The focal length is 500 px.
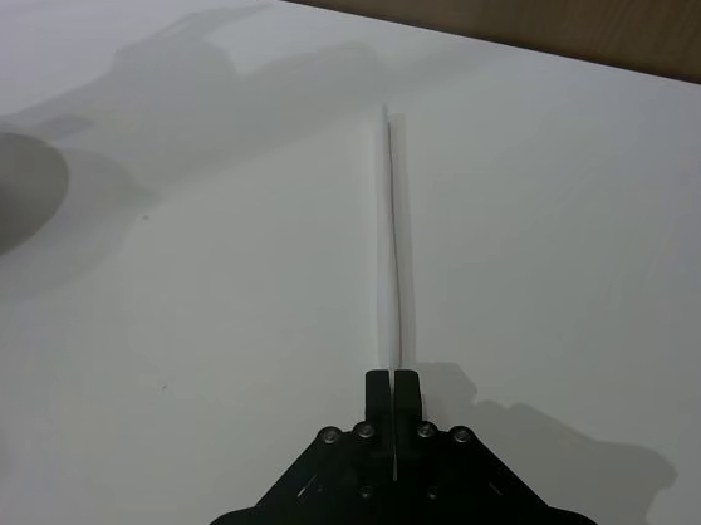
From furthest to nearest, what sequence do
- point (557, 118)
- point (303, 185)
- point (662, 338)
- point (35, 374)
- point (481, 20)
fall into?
point (481, 20), point (557, 118), point (303, 185), point (662, 338), point (35, 374)

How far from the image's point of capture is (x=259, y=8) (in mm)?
361

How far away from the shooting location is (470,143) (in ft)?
0.898

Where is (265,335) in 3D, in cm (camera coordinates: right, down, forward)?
(-3.3, 2.9, 19.1)

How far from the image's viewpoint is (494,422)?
0.566ft

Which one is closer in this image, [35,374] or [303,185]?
[35,374]

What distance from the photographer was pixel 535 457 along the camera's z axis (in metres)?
0.165

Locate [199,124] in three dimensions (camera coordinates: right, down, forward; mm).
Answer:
(-83, -75, 273)

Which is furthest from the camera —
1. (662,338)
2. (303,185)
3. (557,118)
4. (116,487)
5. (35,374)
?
(557,118)

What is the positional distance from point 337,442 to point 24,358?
4.86 inches

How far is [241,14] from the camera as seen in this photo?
1.163 feet

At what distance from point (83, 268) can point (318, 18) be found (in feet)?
0.808

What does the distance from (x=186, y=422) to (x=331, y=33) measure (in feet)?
0.915

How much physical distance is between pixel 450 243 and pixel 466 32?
0.659 feet

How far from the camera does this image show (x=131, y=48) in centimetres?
32.0

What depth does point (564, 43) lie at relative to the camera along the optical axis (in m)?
0.335

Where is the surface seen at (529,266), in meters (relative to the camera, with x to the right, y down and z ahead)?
(0.080, 0.002, 0.220)

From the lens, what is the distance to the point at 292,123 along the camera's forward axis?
0.278 m

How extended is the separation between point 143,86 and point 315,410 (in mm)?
226

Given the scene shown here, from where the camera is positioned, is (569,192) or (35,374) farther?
(569,192)

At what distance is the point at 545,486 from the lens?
159mm

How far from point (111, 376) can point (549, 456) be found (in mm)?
157

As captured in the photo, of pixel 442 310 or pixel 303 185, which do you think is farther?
pixel 303 185
